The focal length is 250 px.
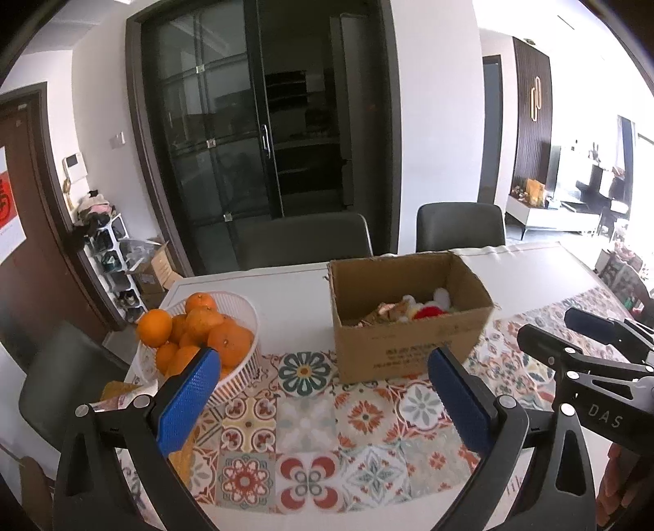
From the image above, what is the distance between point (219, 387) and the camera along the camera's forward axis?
0.332 metres

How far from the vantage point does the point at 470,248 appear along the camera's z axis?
2.267ft

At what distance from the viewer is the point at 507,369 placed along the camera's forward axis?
1.174 feet

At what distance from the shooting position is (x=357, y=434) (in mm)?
318

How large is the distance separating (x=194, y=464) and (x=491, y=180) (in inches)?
138.01

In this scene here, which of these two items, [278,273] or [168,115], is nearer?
[278,273]

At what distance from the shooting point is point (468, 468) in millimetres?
238

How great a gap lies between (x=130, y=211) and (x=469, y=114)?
2263 mm

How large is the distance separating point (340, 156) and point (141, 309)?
71.12 inches

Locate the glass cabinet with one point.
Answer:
(254, 135)

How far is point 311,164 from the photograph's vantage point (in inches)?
60.77

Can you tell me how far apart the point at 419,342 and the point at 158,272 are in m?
1.651

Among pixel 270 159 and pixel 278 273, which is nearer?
pixel 278 273

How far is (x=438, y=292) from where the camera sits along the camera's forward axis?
0.445 metres

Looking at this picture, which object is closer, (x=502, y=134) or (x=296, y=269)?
(x=296, y=269)

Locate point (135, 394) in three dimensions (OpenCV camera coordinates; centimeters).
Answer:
(-24.7, 15.3, 23.3)

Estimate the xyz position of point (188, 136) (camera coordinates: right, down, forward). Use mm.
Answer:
(-822, -859, 1186)

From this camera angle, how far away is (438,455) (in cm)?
26.9
